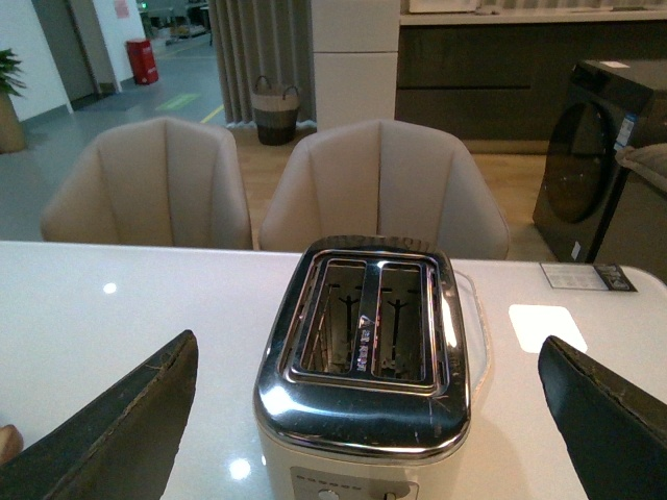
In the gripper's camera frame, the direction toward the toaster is down.
